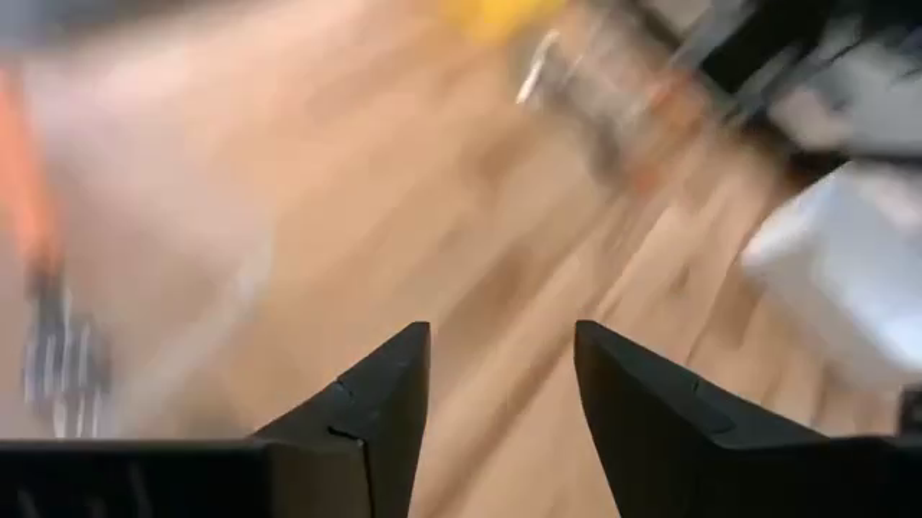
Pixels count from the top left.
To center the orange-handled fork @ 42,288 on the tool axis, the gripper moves 24 centimetres to the left and 4 centimetres down.
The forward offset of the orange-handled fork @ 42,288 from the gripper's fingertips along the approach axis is 13 centimetres.
